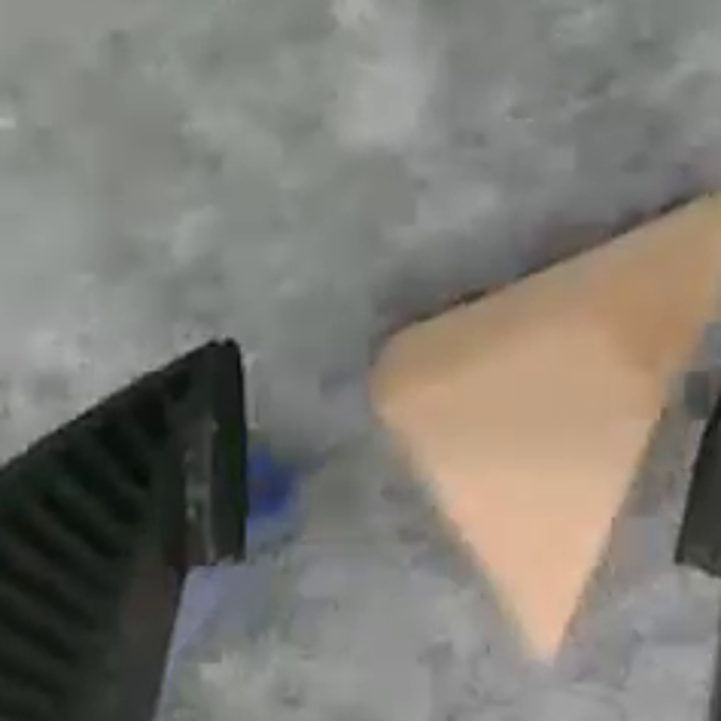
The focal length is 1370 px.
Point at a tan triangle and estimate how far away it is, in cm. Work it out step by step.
Position in the image: (518, 397)
Endpoints: (424, 321), (652, 429)
Apparent size = √((652 - 424)² + (429 - 321)²) = 252 px
True size ≈ 2.2 cm
Depth = focal length · true size / apparent size = 1370 · 2.2 / 252 = 12.0 cm
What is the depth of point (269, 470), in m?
0.132
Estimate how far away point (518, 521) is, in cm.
12.5
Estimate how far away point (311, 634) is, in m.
0.139
